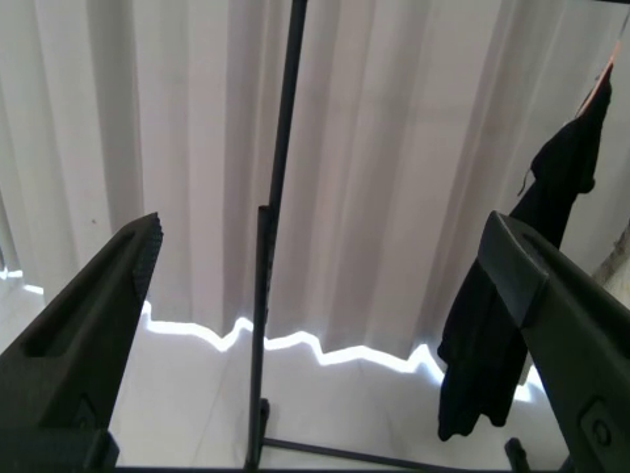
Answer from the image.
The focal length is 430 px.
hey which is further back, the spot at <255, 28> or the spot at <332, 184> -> The spot at <332, 184>
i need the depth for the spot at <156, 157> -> Roughly 118.9 cm
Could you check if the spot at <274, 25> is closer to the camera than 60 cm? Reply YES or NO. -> NO
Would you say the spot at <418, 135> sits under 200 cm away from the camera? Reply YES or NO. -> YES
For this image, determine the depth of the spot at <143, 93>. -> Roughly 109.7 cm
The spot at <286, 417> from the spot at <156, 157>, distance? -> Roughly 83.5 cm
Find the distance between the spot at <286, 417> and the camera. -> Roughly 123.7 cm
